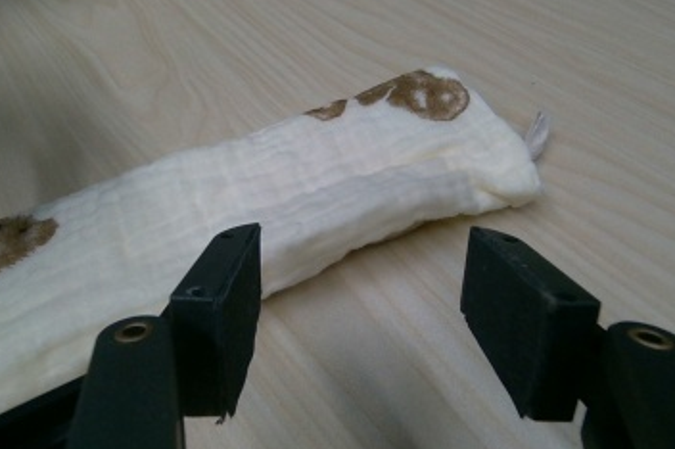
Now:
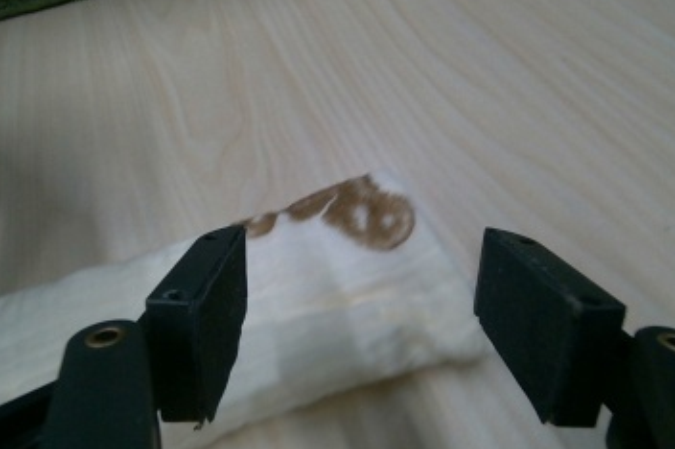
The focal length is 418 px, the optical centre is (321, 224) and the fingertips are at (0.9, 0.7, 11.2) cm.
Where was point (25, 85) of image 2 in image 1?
out of view
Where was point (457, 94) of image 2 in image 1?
[353, 21]
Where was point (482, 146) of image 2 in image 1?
[383, 53]
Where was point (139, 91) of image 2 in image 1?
[58, 62]
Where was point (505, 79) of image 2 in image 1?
[389, 5]
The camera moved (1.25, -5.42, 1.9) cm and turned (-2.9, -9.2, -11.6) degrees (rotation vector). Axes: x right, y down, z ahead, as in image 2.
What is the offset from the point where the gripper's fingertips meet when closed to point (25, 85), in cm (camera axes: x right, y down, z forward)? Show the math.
In image 1: out of view, so can't triangulate
Estimated depth ≈ 23.7 cm
Right of the camera ≈ -16.9 cm
Down from the camera ≈ -8.0 cm
Offset = (right, down, depth) - fingertips = (-16.9, -8.0, 23.7) - (0.9, 0.7, 11.2) = (-17.8, -8.7, 12.5) cm
If I closed now, would that point be between the fingertips? no
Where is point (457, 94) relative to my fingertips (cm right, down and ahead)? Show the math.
In image 1: (353, 21)
Lens distortion: small
Corrected for the turn = (353, 21) rotated by (2.9, 9.2, 11.6) degrees = (469, 5)
Parallax in y = 5 - 94 = -89 px
Pixels from centre = 5 - 224 = -219 px
Depth = (focal length * move down - pixels from centre * move ahead) / parallax = (418 * (-5.42) - (-219) * 1.9) / (-89) = (-2265.56 - (-416.1)) / (-89) = -1849.46 / (-89) = 20.8 cm
Right of the camera = (x - centre x) * depth / focal length = (457 - 321) * 20.8 / 418 = 6.8 cm
Down from the camera = (y - centre y) * depth / focal length = (94 - 224) * 20.8 / 418 = -6.5 cm
Offset = (right, down, depth) - fingertips = (6.8, -6.5, 20.8) - (0.9, 0.7, 11.2) = (5.9, -7.2, 9.6) cm
If I closed now, would that point be between the fingertips? no
